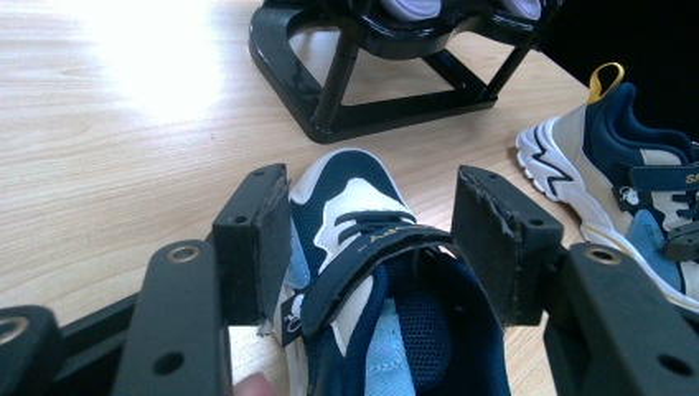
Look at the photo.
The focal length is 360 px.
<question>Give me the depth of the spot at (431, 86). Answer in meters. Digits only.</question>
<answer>0.422</answer>
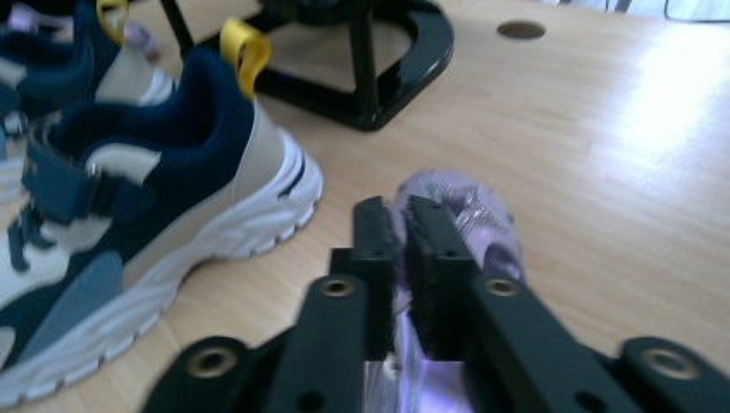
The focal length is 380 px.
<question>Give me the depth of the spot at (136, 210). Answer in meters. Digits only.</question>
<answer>0.170</answer>
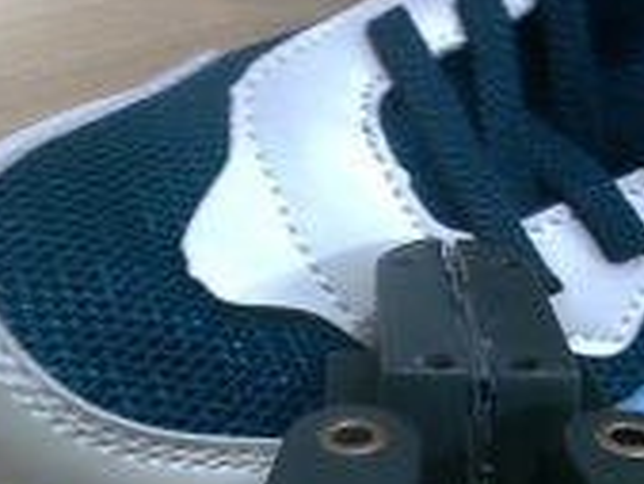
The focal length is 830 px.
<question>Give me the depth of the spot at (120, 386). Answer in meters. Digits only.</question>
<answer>0.100</answer>
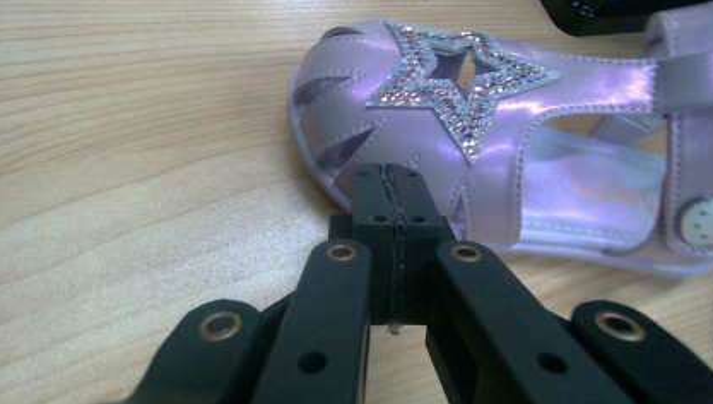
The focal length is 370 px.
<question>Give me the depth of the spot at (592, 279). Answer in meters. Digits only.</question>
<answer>0.144</answer>
